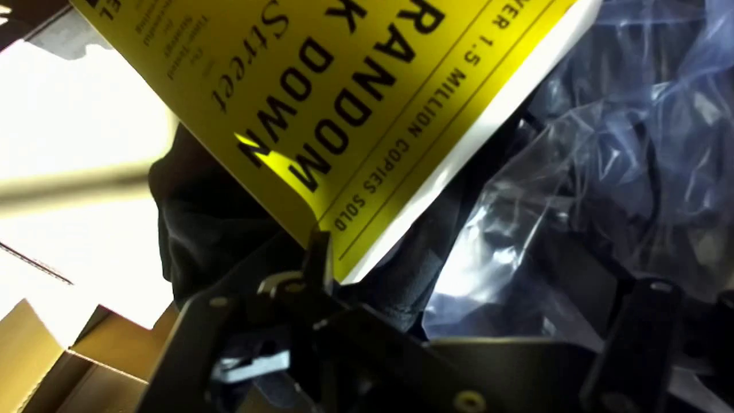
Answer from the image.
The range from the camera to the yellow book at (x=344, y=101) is 0.152 m.
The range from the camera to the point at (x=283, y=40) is 0.158 m.
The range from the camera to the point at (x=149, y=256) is 0.282 m.
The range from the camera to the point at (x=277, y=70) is 0.160 m.
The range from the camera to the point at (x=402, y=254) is 0.180 m.
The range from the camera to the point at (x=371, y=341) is 0.088 m.
